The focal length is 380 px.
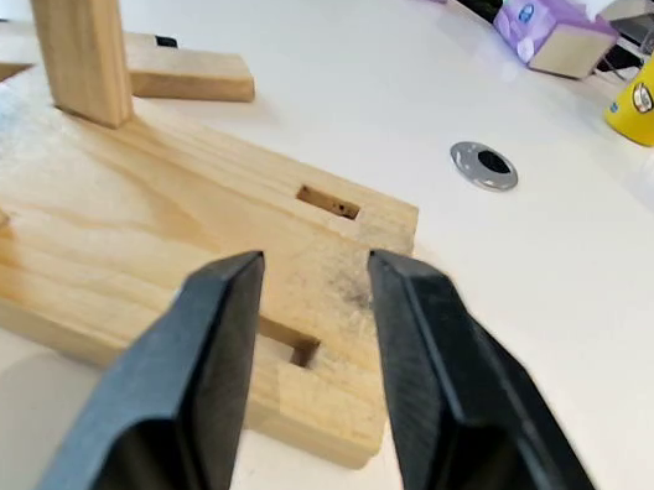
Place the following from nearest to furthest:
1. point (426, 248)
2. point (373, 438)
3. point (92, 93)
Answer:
point (373, 438) < point (92, 93) < point (426, 248)

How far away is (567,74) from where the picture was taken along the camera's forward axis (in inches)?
19.43

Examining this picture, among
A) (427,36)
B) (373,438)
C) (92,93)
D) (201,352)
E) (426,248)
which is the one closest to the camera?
(201,352)

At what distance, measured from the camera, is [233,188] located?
0.589ft

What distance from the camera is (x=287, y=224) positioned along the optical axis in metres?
0.176

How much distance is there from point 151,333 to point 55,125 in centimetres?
16.5

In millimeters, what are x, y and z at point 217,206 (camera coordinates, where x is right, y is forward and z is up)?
(-50, 170, 18)

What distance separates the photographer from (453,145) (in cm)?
31.1

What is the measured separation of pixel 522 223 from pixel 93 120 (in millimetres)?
273

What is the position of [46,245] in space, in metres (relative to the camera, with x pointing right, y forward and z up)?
(-0.105, 0.135, 0.000)

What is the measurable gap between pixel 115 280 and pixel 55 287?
1.9cm

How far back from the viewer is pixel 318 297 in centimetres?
15.7

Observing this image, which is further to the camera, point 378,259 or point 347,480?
point 347,480

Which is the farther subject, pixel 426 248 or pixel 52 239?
pixel 426 248

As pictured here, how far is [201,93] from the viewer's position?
24.6cm

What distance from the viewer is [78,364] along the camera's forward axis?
0.133 m

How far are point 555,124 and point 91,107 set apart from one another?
41.2 centimetres

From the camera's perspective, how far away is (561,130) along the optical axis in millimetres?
391

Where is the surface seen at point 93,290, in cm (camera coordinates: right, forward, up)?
(-8.4, 13.0, -1.6)

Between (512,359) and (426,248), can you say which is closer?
(512,359)

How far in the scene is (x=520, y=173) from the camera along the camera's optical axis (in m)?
0.315

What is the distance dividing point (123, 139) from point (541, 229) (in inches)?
10.70

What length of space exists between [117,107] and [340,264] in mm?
133
